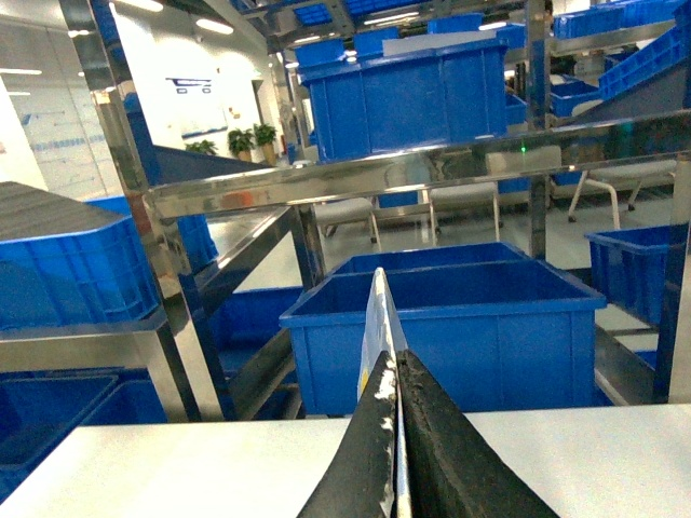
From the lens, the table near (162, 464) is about 58.2cm away.
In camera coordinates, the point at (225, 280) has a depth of 85.1cm.
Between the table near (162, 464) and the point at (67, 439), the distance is 20.3cm.
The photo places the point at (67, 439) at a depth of 66.7cm.
